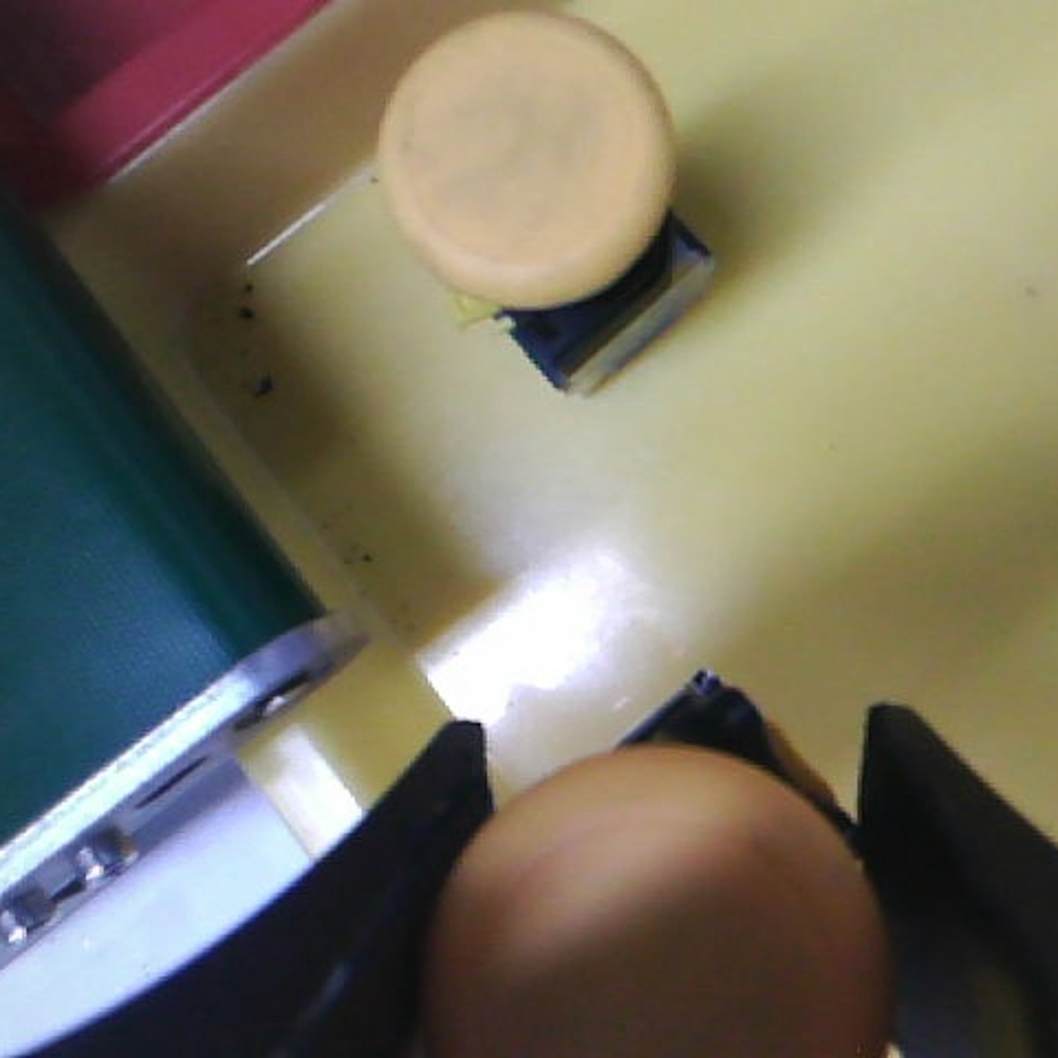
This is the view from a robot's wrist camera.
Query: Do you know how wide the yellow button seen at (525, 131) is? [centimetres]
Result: Around 3.8 cm across.
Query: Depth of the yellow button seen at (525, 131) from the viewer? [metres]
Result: The yellow button seen at (525, 131) sits about 0.141 m away.
